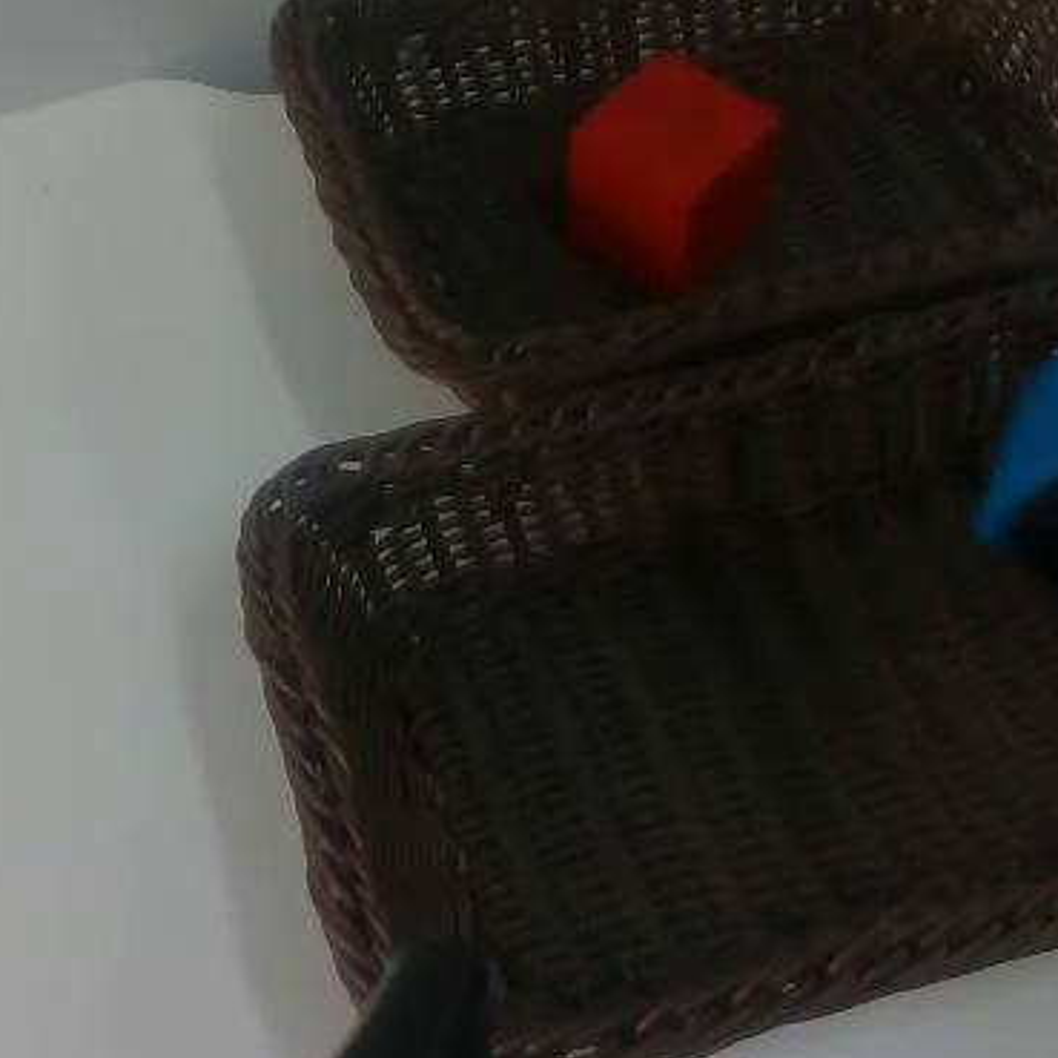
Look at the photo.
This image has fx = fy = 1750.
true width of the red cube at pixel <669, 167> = 0.071 m
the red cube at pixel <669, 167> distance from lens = 0.556 m
